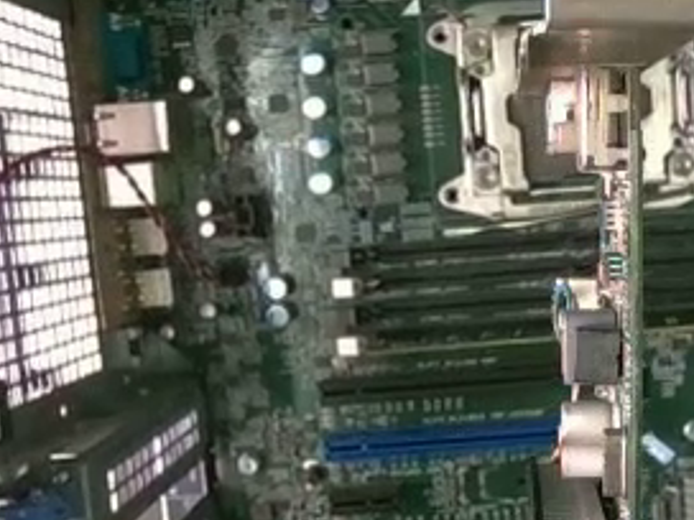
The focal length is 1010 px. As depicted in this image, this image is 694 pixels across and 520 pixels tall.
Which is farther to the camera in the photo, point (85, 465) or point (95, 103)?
point (95, 103)

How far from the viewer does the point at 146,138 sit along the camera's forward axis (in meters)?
0.345

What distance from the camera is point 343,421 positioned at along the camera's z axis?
1.219ft

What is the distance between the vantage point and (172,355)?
377mm

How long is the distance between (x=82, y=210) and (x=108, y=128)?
1.12 inches

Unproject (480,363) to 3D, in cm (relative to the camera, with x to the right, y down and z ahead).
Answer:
(4.9, 3.8, 36.2)

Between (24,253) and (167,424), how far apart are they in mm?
74

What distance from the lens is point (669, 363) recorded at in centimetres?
35.2

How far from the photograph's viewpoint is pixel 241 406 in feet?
1.241

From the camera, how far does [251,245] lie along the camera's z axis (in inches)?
14.63

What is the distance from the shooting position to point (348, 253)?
353 millimetres

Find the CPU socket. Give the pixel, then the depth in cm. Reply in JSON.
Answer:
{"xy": [478, 141], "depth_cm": 35.5}

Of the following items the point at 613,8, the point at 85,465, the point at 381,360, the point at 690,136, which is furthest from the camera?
the point at 381,360

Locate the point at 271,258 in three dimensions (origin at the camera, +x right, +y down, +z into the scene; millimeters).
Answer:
(-26, 0, 372)

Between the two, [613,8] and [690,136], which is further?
[690,136]

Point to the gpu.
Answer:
(598, 347)

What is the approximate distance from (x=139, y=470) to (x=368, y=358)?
0.093 meters

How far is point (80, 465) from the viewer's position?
274 millimetres

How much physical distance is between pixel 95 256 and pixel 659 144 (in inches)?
7.63
